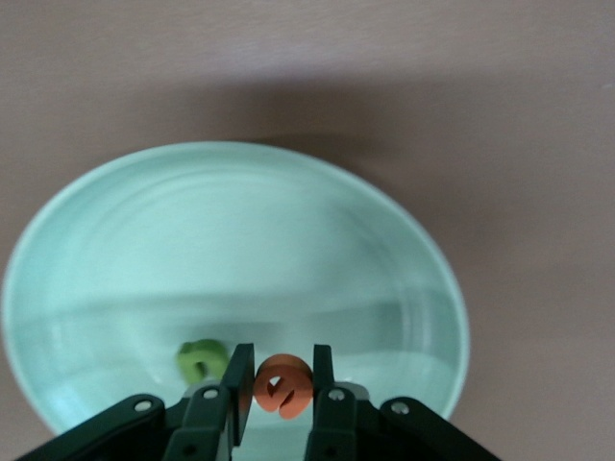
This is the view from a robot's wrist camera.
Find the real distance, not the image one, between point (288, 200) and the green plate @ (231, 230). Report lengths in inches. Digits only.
1.2

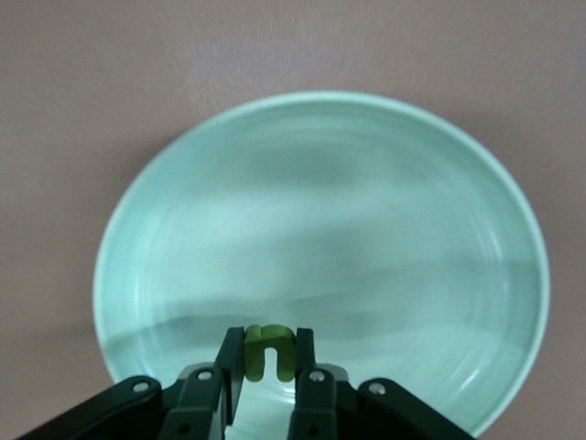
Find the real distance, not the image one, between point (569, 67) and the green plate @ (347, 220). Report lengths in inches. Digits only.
4.4

